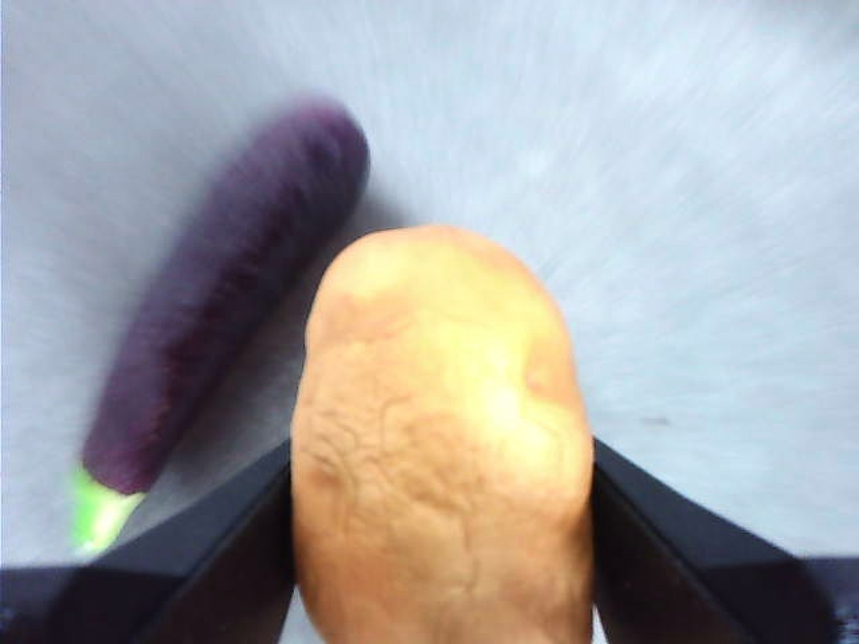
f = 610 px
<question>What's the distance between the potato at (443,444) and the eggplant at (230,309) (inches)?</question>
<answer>5.4 inches</answer>
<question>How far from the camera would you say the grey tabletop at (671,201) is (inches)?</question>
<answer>9.1 inches</answer>
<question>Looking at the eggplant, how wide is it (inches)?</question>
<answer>1.4 inches</answer>
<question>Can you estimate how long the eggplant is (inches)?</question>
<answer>5.8 inches</answer>
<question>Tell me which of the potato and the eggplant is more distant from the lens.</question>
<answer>the eggplant</answer>
